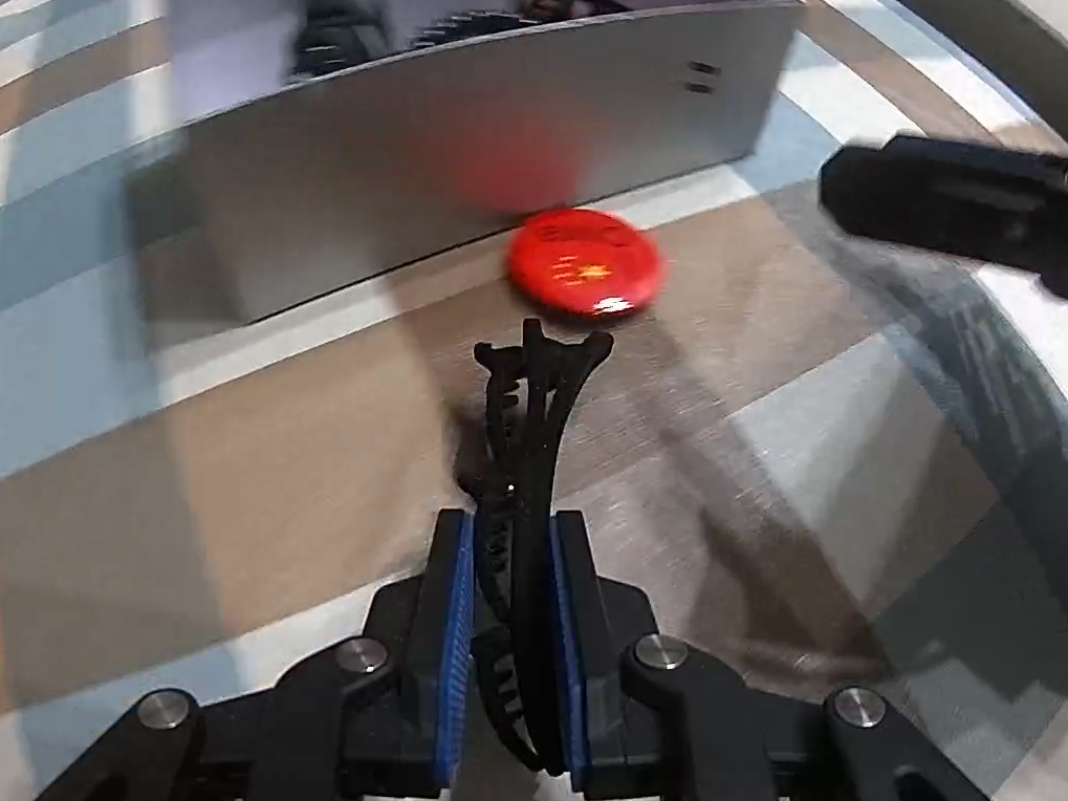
Ignore everything else; how wide is the red badge seen at (587, 264)?
=> 4.2 cm.
Kindly provide the distance between the red badge seen at (587, 264) and the grey box seen at (325, 183).
=> 7.1 cm.
distance from camera to the grey box seen at (325, 183)?
=> 13.9 cm.
In this picture, how far from the camera is the red badge seen at (587, 264)?
=> 16.9 cm.
